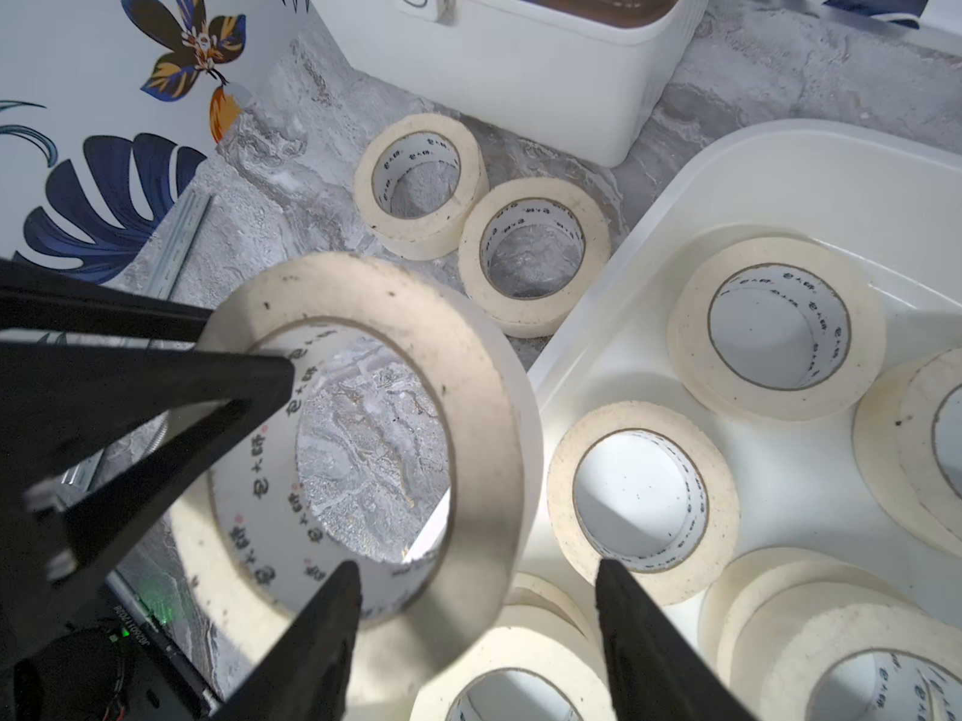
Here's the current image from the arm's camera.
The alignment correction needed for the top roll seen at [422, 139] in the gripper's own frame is 5.8 centimeters left and 8.6 centimeters up.
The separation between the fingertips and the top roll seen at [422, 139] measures 37.0 centimeters.
